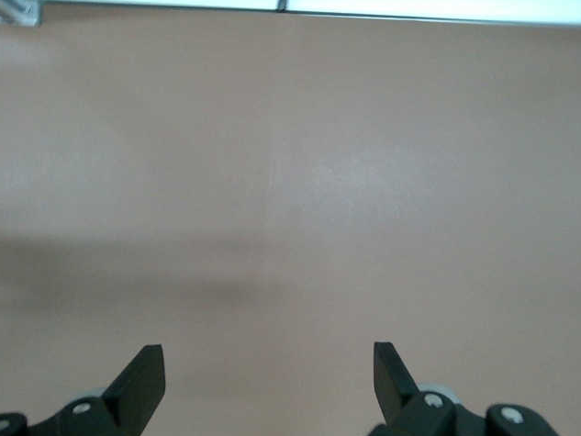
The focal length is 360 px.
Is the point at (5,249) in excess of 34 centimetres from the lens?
Yes

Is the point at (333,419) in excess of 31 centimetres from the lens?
Yes

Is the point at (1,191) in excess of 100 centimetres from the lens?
No

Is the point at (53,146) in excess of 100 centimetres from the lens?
No

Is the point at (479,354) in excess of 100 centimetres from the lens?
No

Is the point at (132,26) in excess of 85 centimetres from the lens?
No

